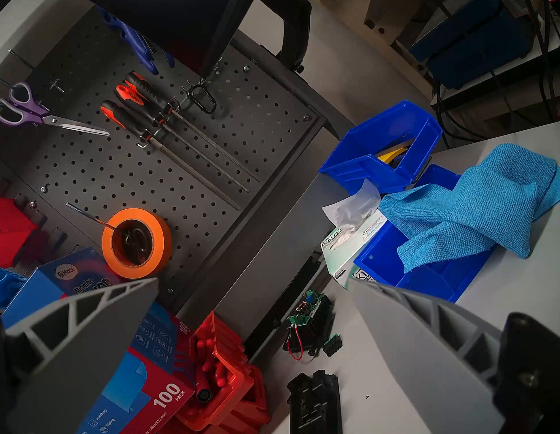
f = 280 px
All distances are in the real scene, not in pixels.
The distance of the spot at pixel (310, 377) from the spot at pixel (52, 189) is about 545 millimeters.
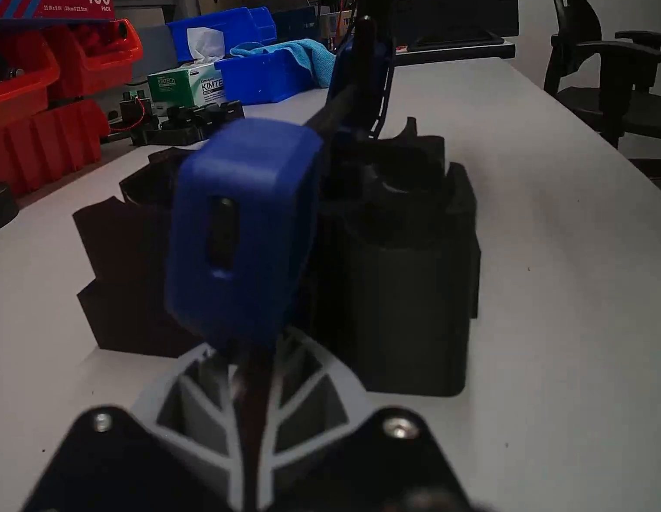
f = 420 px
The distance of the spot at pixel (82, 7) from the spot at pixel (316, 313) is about 396 millimeters.
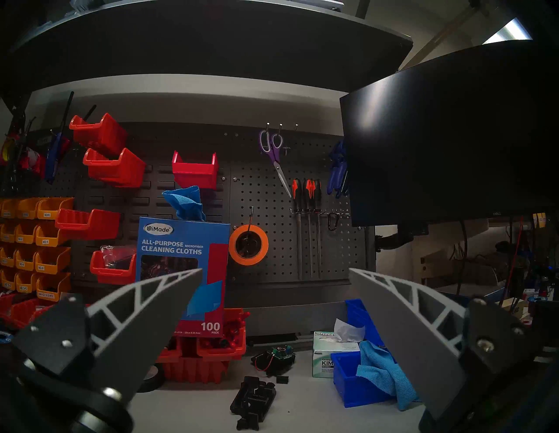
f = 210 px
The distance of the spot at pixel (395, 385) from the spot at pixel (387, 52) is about 865 millimeters.
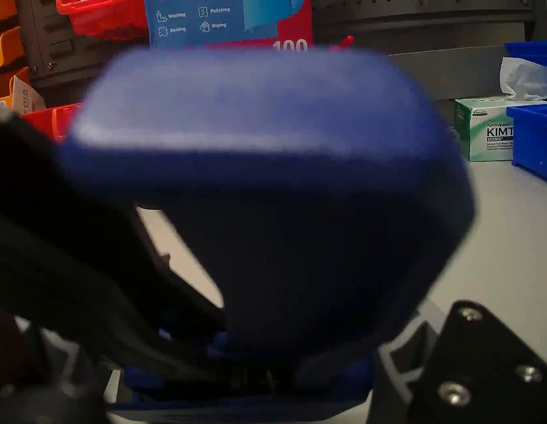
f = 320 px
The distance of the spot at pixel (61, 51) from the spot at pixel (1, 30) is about 127 millimeters.
